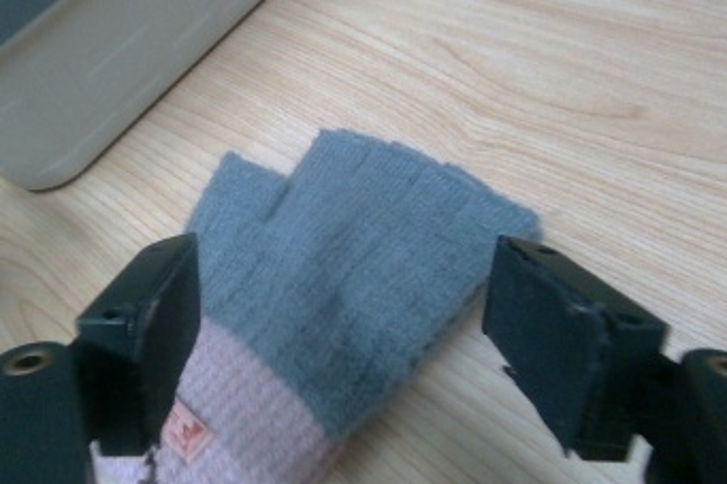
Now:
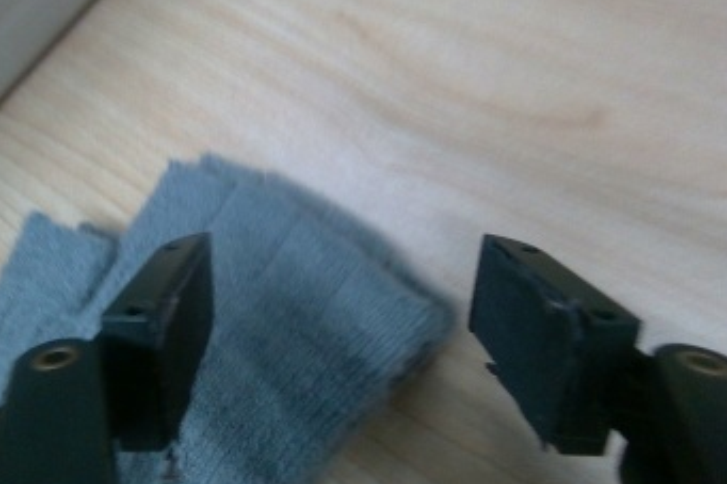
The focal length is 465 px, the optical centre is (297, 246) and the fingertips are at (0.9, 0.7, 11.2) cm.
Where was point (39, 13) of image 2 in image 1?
[203, 31]
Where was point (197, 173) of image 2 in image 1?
[344, 137]
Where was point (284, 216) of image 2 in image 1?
[415, 164]
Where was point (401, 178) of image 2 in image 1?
[490, 150]
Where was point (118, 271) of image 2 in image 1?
[292, 196]
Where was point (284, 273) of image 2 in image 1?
[417, 199]
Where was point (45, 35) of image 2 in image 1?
[203, 47]
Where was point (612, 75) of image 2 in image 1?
[646, 86]
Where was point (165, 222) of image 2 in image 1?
[323, 167]
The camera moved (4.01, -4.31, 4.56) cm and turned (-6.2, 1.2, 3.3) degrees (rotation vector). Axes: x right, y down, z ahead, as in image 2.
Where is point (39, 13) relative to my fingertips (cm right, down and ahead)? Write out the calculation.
In image 1: (203, 31)
Lens distortion: small
Corrected for the turn = (203, 31) rotated by (6.2, -1.2, -3.3) degrees = (172, -28)
Parallax in x = 172 - 39 = 133 px
Pixels from centre = 172 - 297 = -125 px
Depth = (focal length * move right - pixels from centre * move ahead) / parallax = (465 * 4.01 - (-125) * 4.56) / 133 = (1864.65 - (-570)) / 133 = 2434.65 / 133 = 18.3 cm
Right of the camera ≈ -10.3 cm
Down from the camera ≈ -9.3 cm
From the fingertips = (right, down, depth) - fingertips = (-10.3, -9.3, 18.3) - (0.9, 0.7, 11.2) = (-11.2, -10.0, 7.1) cm
Would the fingertips close on that exact spot? no
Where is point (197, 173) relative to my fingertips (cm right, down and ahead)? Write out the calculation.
In image 1: (344, 137)
Lens distortion: small
Corrected for the turn = (344, 137) rotated by (6.2, -1.2, -3.3) degrees = (328, 80)
Parallax in x = 328 - 197 = 131 px
Pixels from centre = 328 - 297 = 31 px
Depth = (focal length * move right - pixels from centre * move ahead) / parallax = (465 * 4.01 - 31 * 4.56) / 131 = (1864.65 - 141.36) / 131 = 1723.29 / 131 = 13.2 cm
Right of the camera = (x - centre x) * depth / focal length = (197 - 297) * 13.2 / 465 = -2.8 cm
Down from the camera = (y - centre y) * depth / focal length = (173 - 246) * 13.2 / 465 = -2.1 cm
From the fingertips = (right, down, depth) - fingertips = (-2.8, -2.1, 13.2) - (0.9, 0.7, 11.2) = (-3.7, -2.8, 2.0) cm
Would the fingertips close on that exact spot? no
